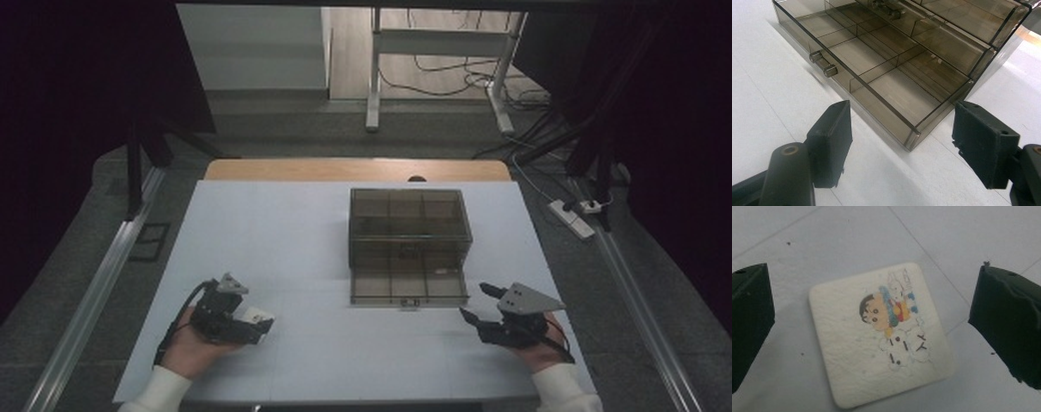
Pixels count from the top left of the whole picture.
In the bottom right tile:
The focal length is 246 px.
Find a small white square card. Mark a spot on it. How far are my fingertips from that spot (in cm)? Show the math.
Where the fingertips would meet: pixel (866, 290), depth ≈ 10.8 cm
Small white square card: pixel (880, 333), depth ≈ 11.7 cm
Forward = object depth − fingertip depth = 11.7 − 10.8 = 0.9 cm
Right of the fingertips ≈ 0.7 cm
Down from the fingertips ≈ 2.0 cm
Total distance = √(forward² + right² + down²) = √(0.9² + 0.7² + 2.0²) = 2.3 cm
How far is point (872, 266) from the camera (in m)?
0.13
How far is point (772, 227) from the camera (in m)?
0.13
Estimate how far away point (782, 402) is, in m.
0.11
